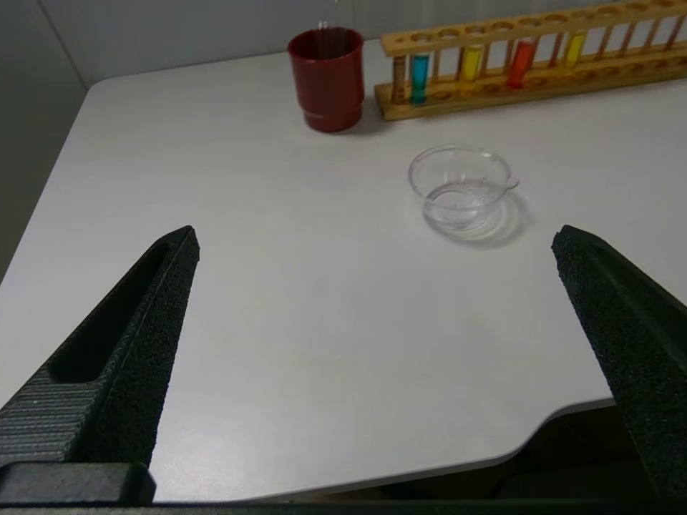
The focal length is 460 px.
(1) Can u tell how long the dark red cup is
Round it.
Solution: 4 in
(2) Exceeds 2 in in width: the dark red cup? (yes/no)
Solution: Yes
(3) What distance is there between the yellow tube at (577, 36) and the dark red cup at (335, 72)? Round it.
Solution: 11 in
